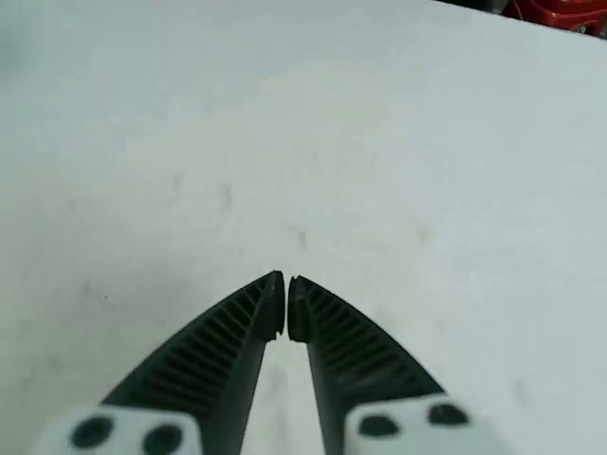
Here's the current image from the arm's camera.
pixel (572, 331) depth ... 0.25 m
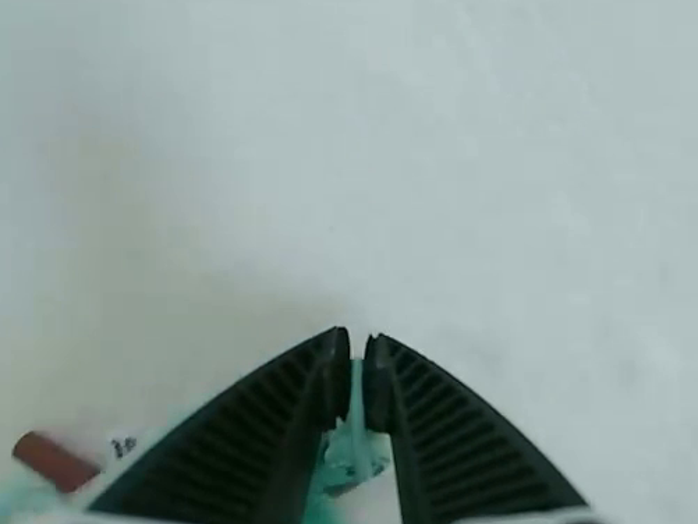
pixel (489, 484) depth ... 0.09 m
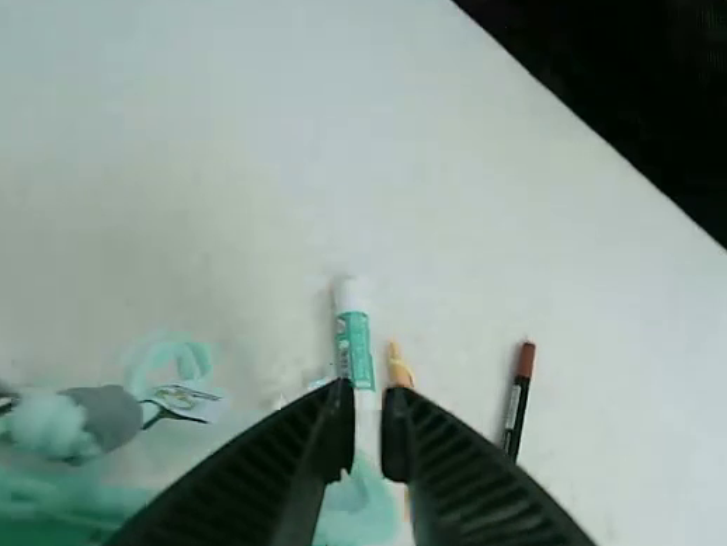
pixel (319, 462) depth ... 0.11 m
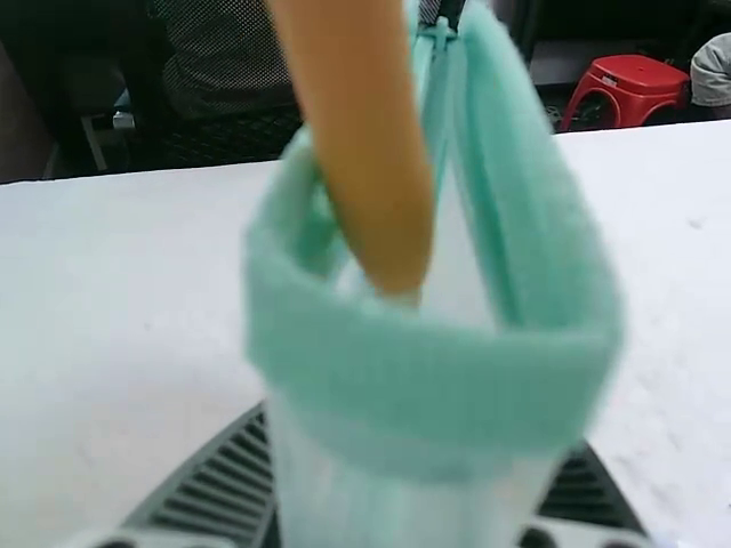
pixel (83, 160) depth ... 1.53 m
